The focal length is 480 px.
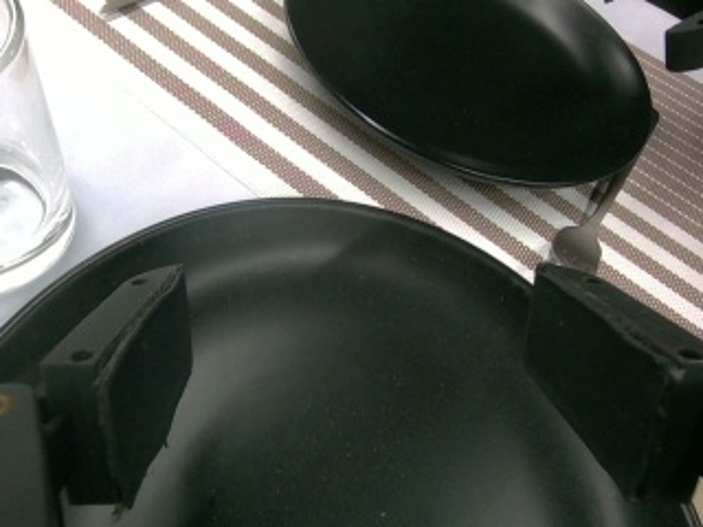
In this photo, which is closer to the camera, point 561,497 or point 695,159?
point 561,497

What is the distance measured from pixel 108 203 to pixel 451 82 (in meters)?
0.19

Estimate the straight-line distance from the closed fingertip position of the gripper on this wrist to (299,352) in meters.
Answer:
0.05

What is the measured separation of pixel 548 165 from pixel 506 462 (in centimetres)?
14.8

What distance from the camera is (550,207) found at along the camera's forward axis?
0.834 ft

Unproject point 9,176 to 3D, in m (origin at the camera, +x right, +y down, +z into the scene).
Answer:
(-0.101, -0.026, 0.132)

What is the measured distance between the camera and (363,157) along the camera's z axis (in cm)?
23.7

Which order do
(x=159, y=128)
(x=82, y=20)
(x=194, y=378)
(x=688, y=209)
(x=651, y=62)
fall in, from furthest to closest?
1. (x=651, y=62)
2. (x=688, y=209)
3. (x=82, y=20)
4. (x=159, y=128)
5. (x=194, y=378)

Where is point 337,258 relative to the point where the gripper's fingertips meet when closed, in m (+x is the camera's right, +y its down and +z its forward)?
(-0.006, -0.009, 0.058)

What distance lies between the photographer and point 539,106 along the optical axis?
28.1 cm

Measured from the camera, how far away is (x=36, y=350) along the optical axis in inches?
4.86

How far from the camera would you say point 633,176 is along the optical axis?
286 mm

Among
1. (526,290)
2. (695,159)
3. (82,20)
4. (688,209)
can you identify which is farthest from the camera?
(695,159)

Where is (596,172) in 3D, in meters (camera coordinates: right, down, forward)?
(0.116, -0.044, 0.237)

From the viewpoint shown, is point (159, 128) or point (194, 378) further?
point (159, 128)

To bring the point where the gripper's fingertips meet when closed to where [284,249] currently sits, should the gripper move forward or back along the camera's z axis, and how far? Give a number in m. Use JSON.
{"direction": "forward", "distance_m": 0.053}

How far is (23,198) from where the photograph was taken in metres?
0.15

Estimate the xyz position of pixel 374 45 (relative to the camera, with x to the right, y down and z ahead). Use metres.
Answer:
(0.012, -0.124, 0.272)

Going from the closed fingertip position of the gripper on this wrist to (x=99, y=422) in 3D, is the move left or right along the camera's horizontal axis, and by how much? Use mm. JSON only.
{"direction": "left", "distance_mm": 34}

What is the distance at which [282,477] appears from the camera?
138 mm

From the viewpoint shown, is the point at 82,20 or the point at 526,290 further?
the point at 82,20

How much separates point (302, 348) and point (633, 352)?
0.10m

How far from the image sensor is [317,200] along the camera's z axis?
170 millimetres

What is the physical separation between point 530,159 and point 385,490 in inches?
6.94

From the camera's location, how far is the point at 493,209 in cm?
24.3

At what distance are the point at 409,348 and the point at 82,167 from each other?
152mm
